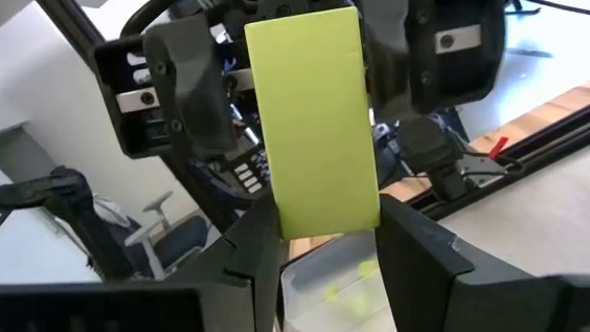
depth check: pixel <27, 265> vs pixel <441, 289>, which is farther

pixel <27, 265>

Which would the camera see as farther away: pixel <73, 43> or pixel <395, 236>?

pixel <73, 43>

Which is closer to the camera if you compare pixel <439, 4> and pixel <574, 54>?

pixel <439, 4>

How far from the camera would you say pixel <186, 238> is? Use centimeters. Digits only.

230.4

